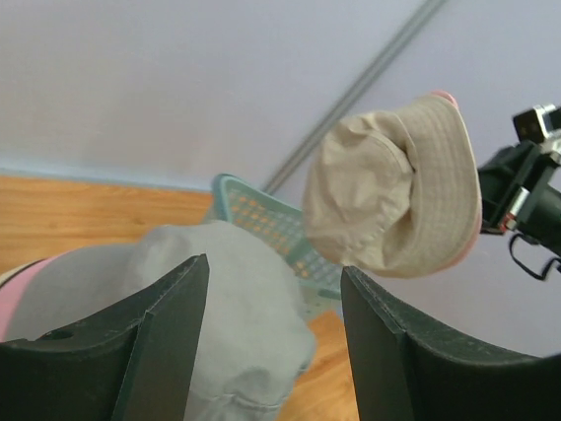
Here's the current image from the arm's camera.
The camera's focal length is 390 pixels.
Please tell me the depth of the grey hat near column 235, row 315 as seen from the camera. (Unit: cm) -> 24.1 centimetres
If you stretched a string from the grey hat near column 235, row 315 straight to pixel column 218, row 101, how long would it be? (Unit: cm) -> 57.2 centimetres
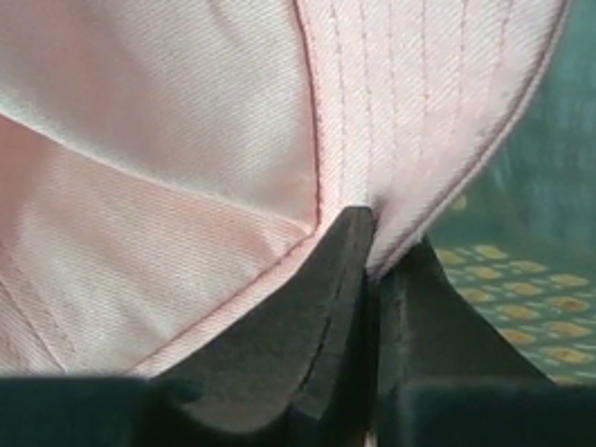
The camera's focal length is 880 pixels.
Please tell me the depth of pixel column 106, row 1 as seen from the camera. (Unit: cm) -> 17.2 centimetres
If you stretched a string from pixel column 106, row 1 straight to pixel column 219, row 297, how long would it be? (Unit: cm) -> 6.1 centimetres
